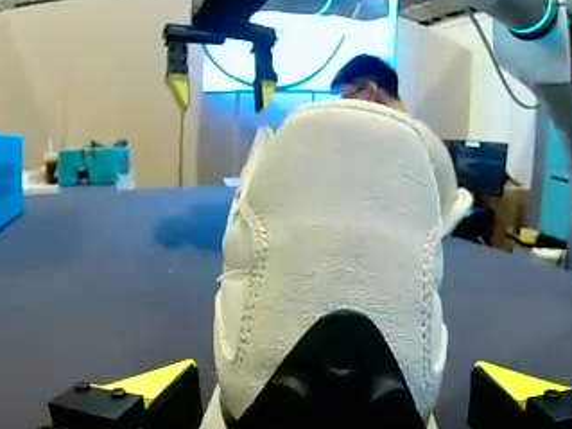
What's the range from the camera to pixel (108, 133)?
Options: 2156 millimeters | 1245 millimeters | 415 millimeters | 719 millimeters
2156 millimeters

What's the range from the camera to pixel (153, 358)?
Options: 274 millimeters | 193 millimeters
193 millimeters

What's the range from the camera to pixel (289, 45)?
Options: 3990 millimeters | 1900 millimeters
1900 millimeters

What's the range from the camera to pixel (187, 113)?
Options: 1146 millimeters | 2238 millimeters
2238 millimeters

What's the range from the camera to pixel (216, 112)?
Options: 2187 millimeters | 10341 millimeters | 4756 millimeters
2187 millimeters

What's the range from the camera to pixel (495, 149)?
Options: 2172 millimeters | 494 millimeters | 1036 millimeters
2172 millimeters

